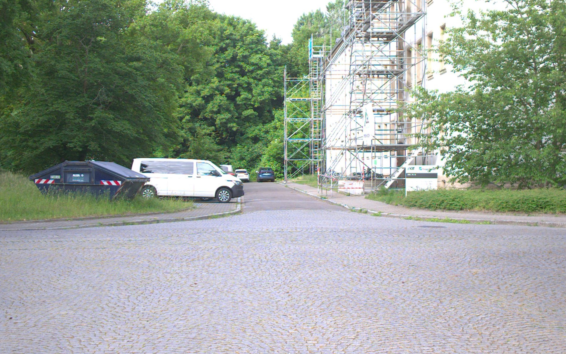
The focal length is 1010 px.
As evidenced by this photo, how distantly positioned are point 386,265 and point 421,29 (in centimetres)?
3928

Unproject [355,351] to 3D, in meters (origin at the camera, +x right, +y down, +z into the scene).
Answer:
(0.60, 1.43, 8.36)

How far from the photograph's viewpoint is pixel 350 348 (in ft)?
27.4

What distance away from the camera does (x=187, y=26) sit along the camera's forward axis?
244 feet

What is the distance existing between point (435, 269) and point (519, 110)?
19.7 m

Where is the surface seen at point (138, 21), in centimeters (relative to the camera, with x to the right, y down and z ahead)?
(-1079, -1149, 7553)

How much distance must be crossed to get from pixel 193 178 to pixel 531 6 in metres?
17.8

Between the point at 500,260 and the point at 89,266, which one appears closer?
the point at 89,266

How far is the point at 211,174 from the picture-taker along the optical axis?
45.8 metres

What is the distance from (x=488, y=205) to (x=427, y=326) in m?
22.9

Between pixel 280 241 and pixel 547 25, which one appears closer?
pixel 280 241

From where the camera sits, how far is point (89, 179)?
32600mm

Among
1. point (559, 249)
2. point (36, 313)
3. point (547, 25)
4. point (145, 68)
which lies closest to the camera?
point (36, 313)

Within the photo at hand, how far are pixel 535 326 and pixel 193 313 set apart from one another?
3.39 meters

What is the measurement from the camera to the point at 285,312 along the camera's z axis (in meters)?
10.4

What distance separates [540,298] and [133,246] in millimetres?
9039

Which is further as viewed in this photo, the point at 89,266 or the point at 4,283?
the point at 89,266

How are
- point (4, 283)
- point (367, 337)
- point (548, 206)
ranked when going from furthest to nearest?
point (548, 206), point (4, 283), point (367, 337)

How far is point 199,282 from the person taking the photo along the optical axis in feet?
42.9

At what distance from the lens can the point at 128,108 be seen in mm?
65167

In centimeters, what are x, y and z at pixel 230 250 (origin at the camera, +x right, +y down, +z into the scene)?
(-92, 127, 1778)

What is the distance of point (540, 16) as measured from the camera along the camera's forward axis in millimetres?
32237

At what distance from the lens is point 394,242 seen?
19941 millimetres
